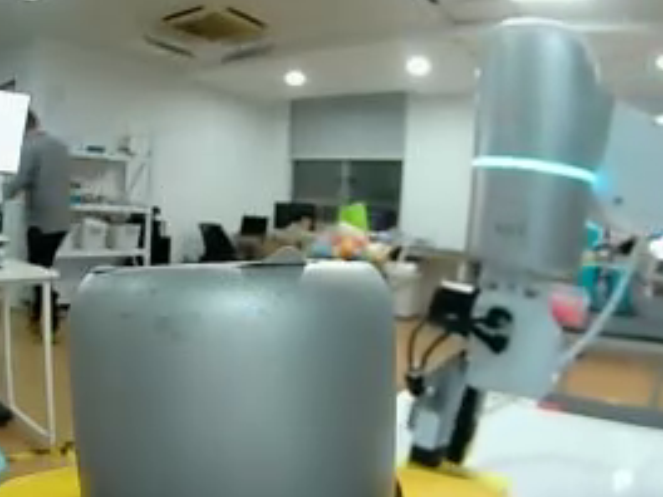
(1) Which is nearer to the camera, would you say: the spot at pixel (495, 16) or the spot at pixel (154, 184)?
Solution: spot at pixel (495, 16)
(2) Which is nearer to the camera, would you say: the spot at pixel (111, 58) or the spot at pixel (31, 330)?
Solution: spot at pixel (31, 330)
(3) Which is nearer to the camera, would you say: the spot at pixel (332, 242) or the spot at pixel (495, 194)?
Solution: spot at pixel (495, 194)
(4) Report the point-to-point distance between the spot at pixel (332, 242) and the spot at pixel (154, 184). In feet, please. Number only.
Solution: 11.4
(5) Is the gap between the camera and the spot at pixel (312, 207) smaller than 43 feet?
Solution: yes
